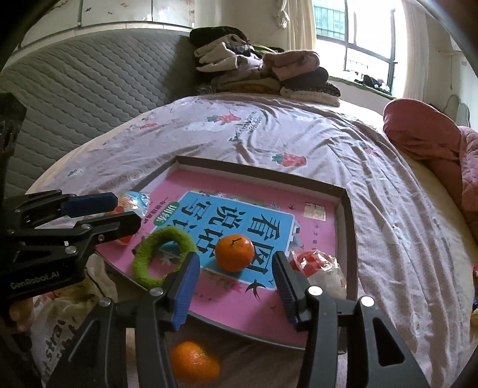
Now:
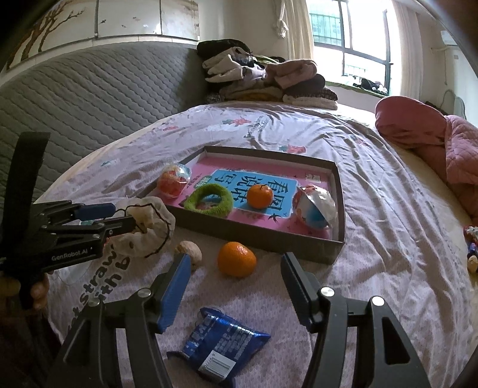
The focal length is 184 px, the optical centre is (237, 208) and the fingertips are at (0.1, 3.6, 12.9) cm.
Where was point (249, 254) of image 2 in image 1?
[207, 363]
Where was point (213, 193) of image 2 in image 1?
[174, 240]
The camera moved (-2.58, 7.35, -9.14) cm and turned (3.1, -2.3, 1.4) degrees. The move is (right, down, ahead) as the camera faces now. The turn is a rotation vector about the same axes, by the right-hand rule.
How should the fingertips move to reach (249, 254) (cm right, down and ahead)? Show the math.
In image 1: (207, 363)
Lens distortion: too large to triangulate
Depth by eye ~ 17.7 cm
Right of the camera = (x - centre x) * depth / focal length = (249 - 237) * 17.7 / 184 = 1.2 cm
Down from the camera = (y - centre y) * depth / focal length = (254 - 208) * 17.7 / 184 = 4.4 cm
Offset = (right, down, depth) - fingertips = (1.2, 4.4, 17.7) - (0.1, 3.6, 12.9) = (1.1, 0.8, 4.8) cm
Would closing now pinch that exact spot? no
